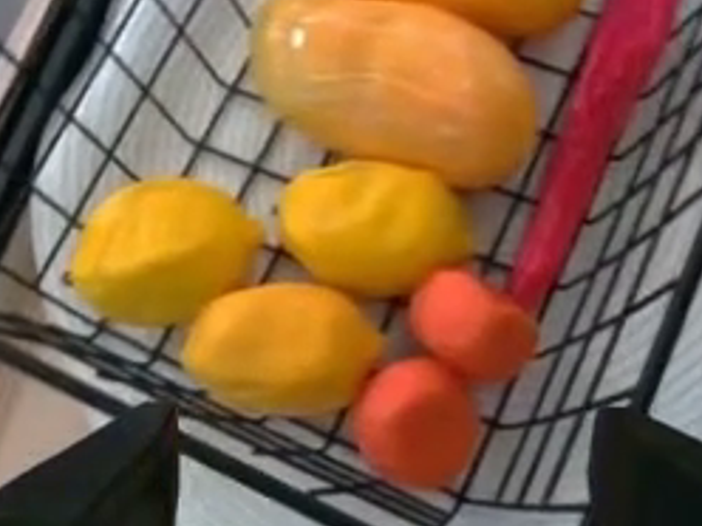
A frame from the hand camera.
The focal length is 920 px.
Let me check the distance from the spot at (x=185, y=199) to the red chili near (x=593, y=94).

16 centimeters

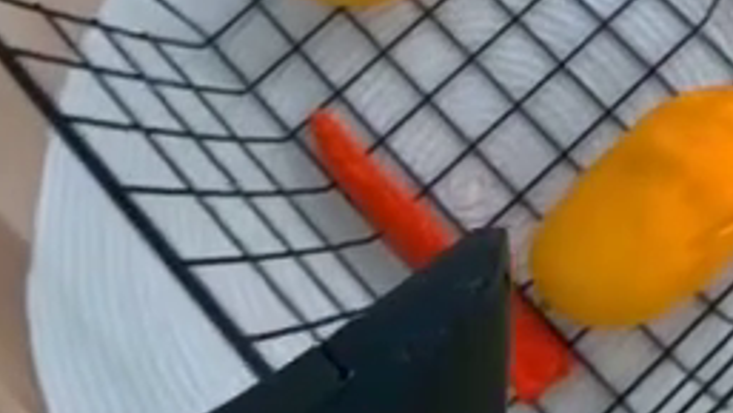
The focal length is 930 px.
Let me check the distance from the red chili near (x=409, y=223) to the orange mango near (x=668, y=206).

11 centimeters

